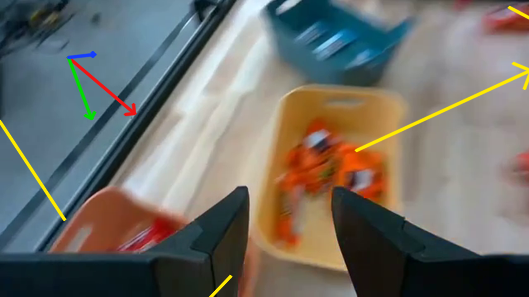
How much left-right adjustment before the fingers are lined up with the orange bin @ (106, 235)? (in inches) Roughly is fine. left 8
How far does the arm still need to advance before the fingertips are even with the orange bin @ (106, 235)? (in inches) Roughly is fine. 6
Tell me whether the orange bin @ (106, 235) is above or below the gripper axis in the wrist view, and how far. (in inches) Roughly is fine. down 6
